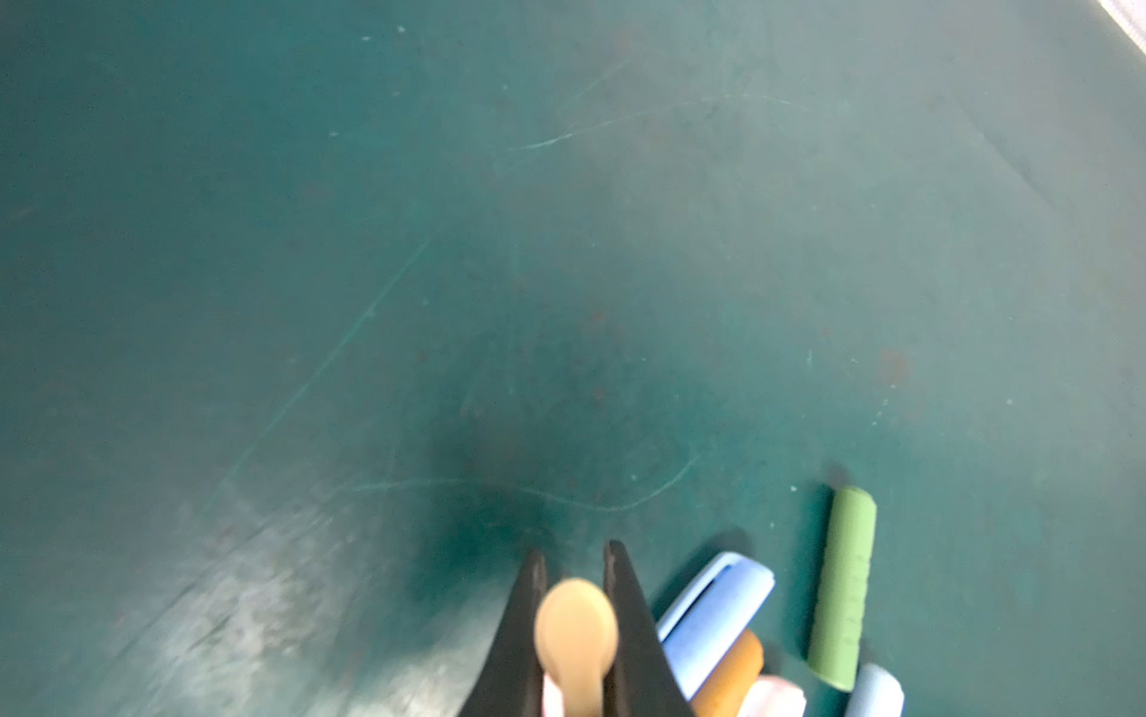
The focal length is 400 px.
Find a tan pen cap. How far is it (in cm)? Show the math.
Pixel: (575, 634)
Opposite edges: (536, 647), (616, 647)
Apparent size = 616 - 536 = 80 px
Actual size ≈ 1.3 cm
Depth = focal length × actual size / apparent size = 400 × 1.3 / 80 = 6.5 cm
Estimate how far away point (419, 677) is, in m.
0.107
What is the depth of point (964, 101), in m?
0.203
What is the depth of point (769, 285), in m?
0.155
